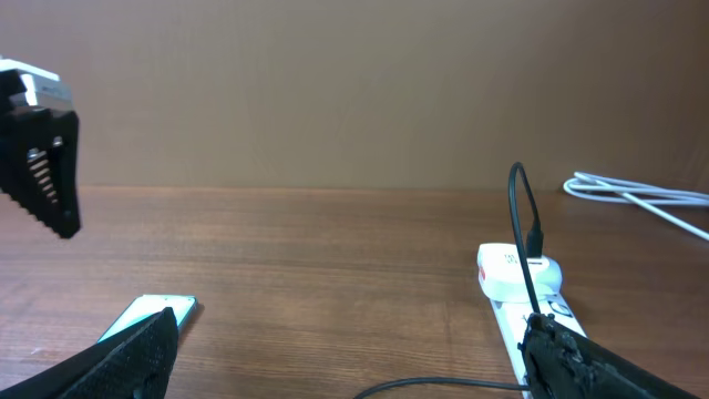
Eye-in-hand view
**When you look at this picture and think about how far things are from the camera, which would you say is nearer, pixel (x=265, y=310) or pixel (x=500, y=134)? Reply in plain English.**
Pixel (x=265, y=310) is in front.

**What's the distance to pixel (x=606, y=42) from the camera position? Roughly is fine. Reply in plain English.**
It's 516 millimeters away.

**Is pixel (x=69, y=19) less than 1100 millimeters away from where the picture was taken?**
Yes

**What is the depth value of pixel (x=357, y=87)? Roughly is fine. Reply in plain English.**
573 millimeters from the camera.

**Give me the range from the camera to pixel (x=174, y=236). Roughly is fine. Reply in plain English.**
The camera is 510 millimeters from pixel (x=174, y=236).

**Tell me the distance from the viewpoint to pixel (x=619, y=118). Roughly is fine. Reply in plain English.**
It's roughly 560 millimeters from the lens.

